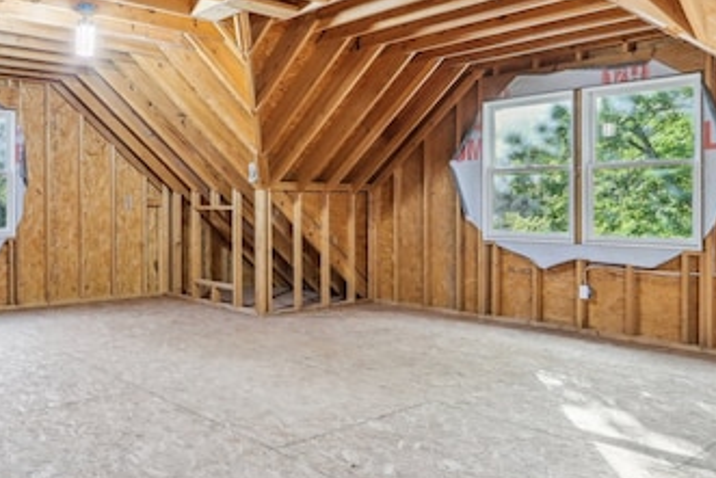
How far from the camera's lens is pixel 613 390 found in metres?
4.11

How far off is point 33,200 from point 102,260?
42.2 inches

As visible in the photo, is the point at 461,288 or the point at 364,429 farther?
the point at 461,288

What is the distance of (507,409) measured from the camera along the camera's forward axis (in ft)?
11.9

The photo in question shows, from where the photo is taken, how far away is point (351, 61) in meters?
5.27

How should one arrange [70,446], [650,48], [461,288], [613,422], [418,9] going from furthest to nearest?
[461,288]
[650,48]
[418,9]
[613,422]
[70,446]

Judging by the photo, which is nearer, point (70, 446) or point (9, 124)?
point (70, 446)

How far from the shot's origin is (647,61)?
17.7ft

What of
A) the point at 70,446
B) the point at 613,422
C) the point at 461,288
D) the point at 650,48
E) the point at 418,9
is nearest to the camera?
the point at 70,446

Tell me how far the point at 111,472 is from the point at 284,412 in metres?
1.07

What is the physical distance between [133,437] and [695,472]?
2424 mm

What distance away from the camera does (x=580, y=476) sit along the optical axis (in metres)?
2.79

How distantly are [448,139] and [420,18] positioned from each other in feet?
7.67

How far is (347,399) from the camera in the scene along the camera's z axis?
3664 mm

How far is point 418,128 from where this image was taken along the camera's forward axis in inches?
265

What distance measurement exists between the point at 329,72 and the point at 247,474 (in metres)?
3.66

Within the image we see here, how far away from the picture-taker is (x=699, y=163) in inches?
205

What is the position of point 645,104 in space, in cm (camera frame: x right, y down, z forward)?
(232, -113, 563)

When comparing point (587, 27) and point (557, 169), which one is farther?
point (557, 169)

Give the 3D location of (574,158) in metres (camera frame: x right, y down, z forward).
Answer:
(1.82, -0.71, 5.80)

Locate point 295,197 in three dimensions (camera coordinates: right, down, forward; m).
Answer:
(-0.67, -0.43, 6.38)

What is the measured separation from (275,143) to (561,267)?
282 centimetres

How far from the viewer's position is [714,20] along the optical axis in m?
3.08
